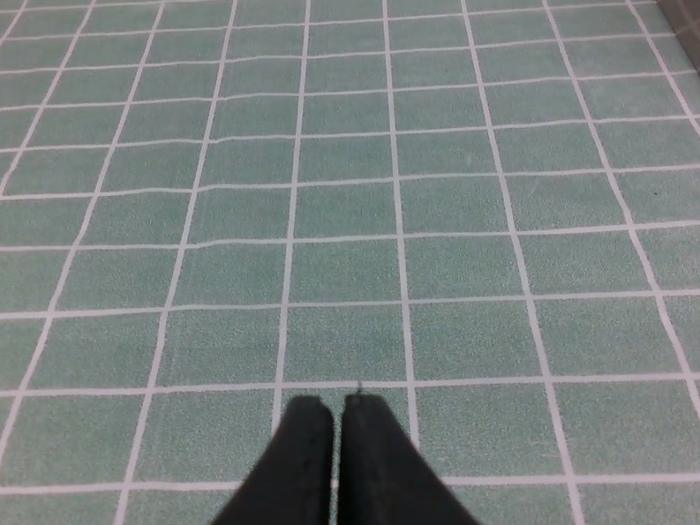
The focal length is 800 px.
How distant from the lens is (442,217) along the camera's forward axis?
35.2 centimetres

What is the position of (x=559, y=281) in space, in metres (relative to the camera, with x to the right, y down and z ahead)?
(0.083, 0.008, 0.320)

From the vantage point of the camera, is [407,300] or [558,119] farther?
[558,119]

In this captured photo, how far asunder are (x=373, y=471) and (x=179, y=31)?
1.482 ft

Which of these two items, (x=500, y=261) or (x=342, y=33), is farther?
(x=342, y=33)

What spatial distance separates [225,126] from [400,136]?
0.09m

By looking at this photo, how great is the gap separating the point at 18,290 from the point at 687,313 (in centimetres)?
26.8

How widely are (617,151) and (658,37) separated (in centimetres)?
11.5

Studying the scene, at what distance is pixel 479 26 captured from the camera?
1.558 feet

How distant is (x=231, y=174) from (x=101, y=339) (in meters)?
0.11

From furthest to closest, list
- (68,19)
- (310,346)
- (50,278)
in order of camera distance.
1. (68,19)
2. (50,278)
3. (310,346)

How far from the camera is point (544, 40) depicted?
1.507ft

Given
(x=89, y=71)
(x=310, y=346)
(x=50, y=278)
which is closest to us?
(x=310, y=346)

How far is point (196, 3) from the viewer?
52.0cm

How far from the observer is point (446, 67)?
0.44 m

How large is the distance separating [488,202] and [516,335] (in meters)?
0.08

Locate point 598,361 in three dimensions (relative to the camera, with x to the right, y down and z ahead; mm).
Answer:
(89, 35, 290)

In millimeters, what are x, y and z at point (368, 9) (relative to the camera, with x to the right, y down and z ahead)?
(11, -158, 498)

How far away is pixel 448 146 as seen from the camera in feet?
1.28

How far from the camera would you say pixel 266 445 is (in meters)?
0.28

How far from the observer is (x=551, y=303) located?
31.1 cm

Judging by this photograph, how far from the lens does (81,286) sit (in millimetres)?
334

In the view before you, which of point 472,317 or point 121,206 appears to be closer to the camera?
point 472,317
